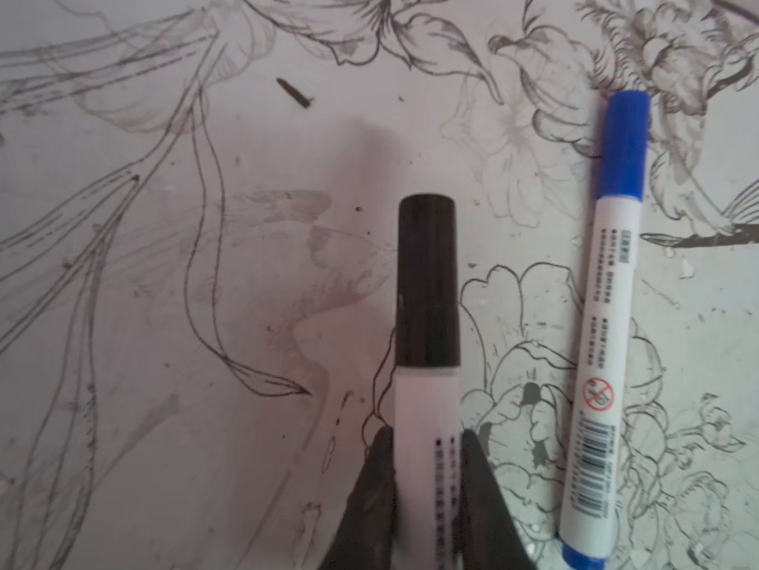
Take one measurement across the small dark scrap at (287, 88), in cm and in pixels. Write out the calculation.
True size ≈ 1.1 cm
Endpoints: (276, 79), (309, 105)
Apparent size = sqrt((309 - 276)^2 + (105 - 79)^2) = 42 px
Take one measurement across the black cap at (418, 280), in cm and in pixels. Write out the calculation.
True size ≈ 1.2 cm
Endpoints: (397, 280), (457, 280)
Apparent size = 457 - 397 = 60 px
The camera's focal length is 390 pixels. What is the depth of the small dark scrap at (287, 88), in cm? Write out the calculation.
Depth = focal length * true size / apparent size = 390 * 1.1 / 42 = 10.2 cm
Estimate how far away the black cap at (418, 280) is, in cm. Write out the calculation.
Depth = focal length * true size / apparent size = 390 * 1.2 / 60 = 7.8 cm
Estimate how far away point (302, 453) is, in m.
0.102
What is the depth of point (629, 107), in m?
0.128
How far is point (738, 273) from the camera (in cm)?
15.1
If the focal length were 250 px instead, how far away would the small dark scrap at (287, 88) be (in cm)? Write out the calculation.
Depth = focal length * true size / apparent size = 250 * 1.1 / 42 = 6.5 cm
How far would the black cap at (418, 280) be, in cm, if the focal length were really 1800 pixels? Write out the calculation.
Depth = focal length * true size / apparent size = 1800 * 1.2 / 60 = 36.0 cm
